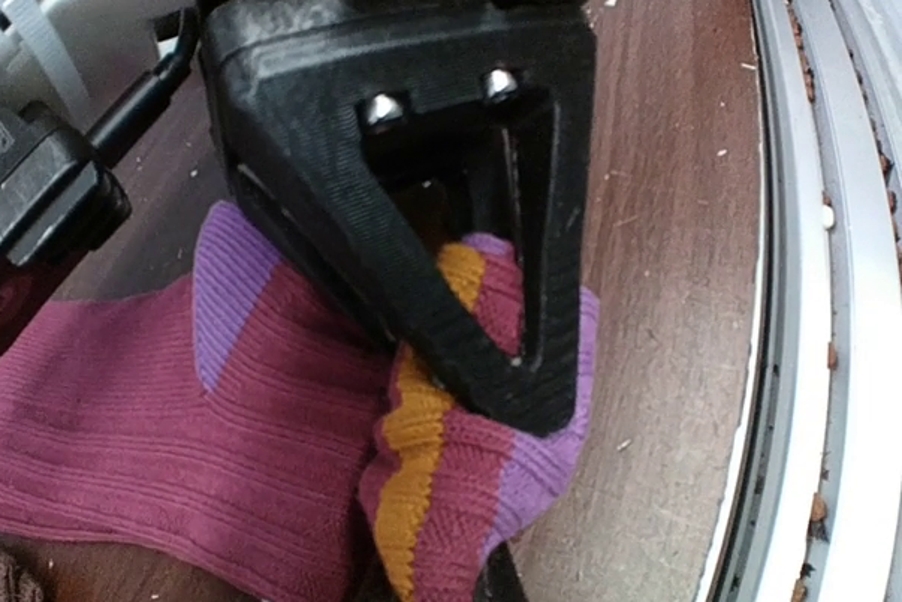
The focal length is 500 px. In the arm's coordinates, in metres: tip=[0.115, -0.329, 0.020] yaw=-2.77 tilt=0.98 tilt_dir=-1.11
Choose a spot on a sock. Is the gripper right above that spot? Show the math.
Sock: pixel (439, 490)
Spot straight below the gripper: (449, 552)
Gap right in the image ≈ 0.003 m
Gap up in the image ≈ 0.008 m
Image right, in the arm's axes = (cos(yaw), sin(yaw)) = (cos(-2.77), sin(-2.77)) = (-0.932, -0.363)
Image up, in the arm's axes = (-sin(yaw), cos(yaw)) = (0.363, -0.932)
Move = gap right × image right + gap up × image up = 0.003 × (-0.932, -0.363) + 0.008 × (0.363, -0.932) = (0.000, -0.009) m
Goal = tip + move = (0.115, -0.329) + (0.000, -0.009) = (0.115, -0.338) m
Distance to move = √(0.000² + (-0.009)²) = 0.009 m
Lined up (within 0.02 m)? 0.009 < 0.02, so yes
